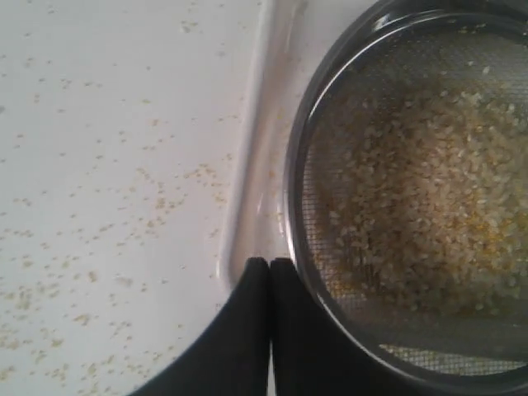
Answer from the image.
The remaining forward travel before the fingers are even with the sieve at pixel [407, 47] is 12.7 cm.
The planar move that aligns the end effector with the sieve at pixel [407, 47] is 7.5 cm to the right and 6.1 cm up.
